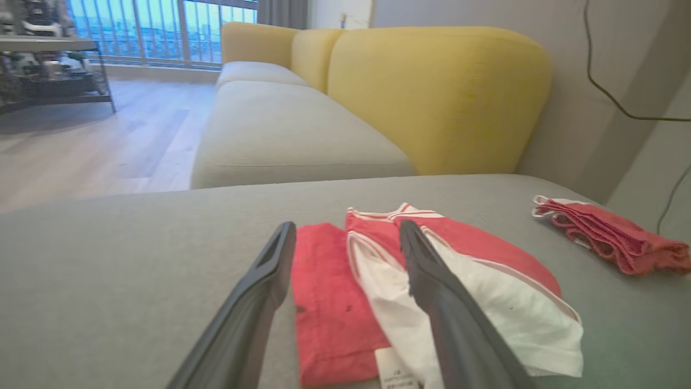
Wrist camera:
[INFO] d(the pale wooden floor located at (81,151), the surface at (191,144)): 0.504 m
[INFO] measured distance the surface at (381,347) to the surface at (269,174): 0.473 m
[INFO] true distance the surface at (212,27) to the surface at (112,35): 1.122 m
